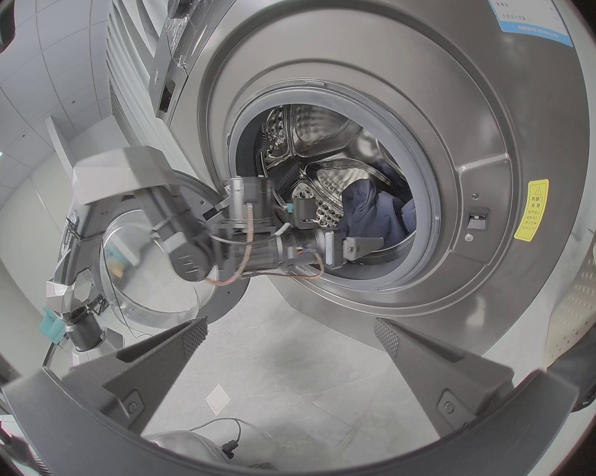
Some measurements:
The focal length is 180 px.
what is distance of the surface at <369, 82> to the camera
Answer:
4.0 in
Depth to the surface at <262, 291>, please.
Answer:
32.7 in
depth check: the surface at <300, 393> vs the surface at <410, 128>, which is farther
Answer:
The surface at <300, 393>
